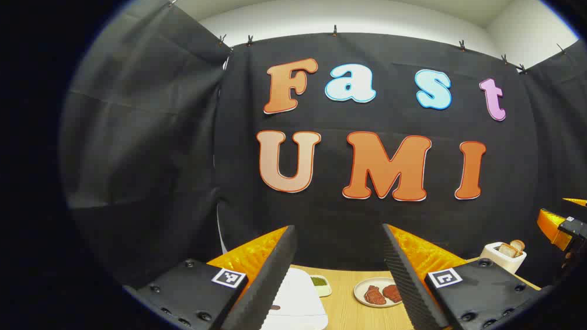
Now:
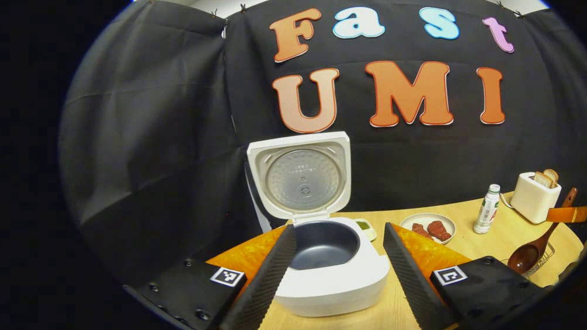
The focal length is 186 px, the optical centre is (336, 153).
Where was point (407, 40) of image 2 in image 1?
[396, 109]
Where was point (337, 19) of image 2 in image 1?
[332, 76]
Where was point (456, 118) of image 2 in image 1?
[429, 195]
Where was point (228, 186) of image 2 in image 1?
[199, 220]
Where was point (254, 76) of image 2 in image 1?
[242, 121]
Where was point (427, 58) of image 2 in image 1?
[411, 131]
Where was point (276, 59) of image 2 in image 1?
[265, 109]
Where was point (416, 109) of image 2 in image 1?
[390, 185]
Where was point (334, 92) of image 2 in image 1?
[313, 157]
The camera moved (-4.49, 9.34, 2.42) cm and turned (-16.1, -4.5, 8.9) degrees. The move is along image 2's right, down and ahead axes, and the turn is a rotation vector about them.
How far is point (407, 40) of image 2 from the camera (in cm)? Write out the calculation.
Same point in image 1: (396, 109)
Lens distortion: too large to triangulate
Estimated depth ≈ 58.7 cm
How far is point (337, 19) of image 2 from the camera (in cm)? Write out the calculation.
Same point in image 1: (332, 76)
Lens distortion: too large to triangulate
Estimated depth ≈ 64.7 cm
